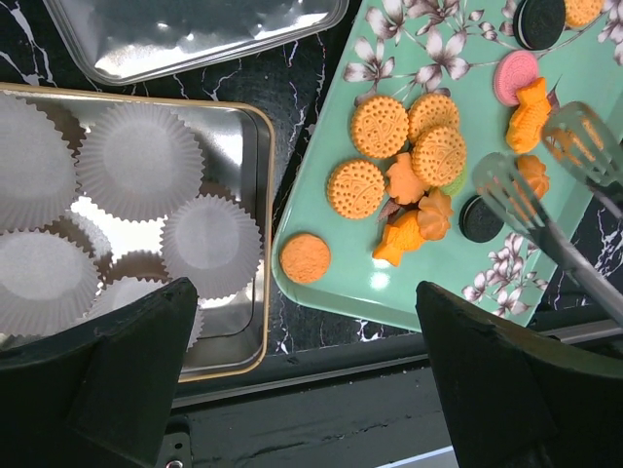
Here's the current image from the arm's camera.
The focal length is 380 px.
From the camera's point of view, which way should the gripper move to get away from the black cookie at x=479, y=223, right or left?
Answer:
left
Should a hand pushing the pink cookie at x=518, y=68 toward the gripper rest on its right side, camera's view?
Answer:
yes
